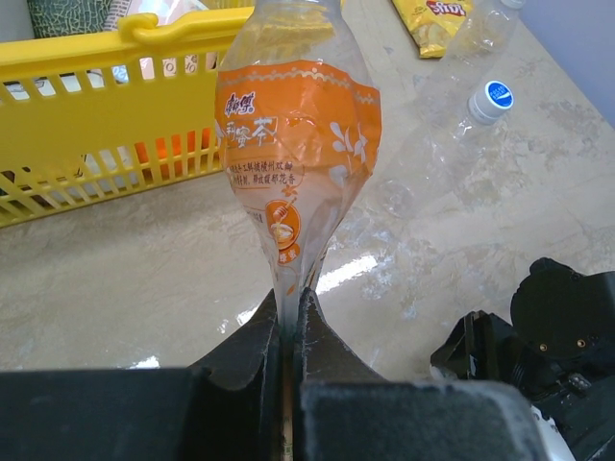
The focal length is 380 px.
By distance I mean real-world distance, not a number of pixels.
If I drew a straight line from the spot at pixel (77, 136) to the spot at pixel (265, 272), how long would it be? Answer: 225 millimeters
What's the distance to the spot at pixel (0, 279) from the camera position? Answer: 368 millimeters
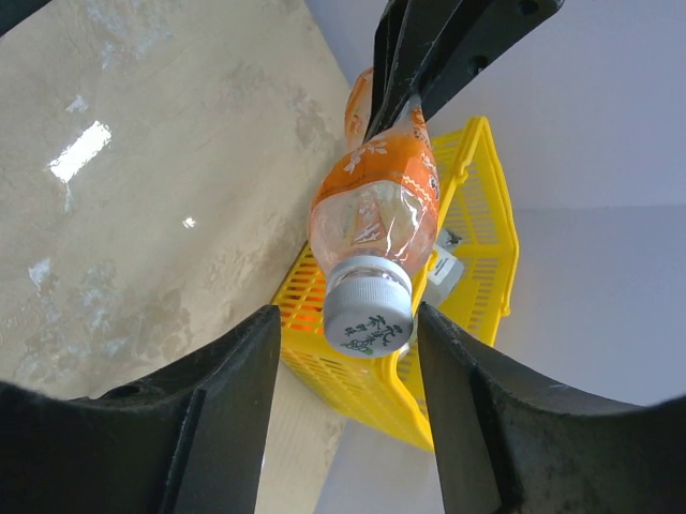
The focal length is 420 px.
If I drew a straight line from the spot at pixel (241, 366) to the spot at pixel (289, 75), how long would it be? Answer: 621 millimeters
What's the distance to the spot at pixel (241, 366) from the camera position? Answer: 98 millimeters
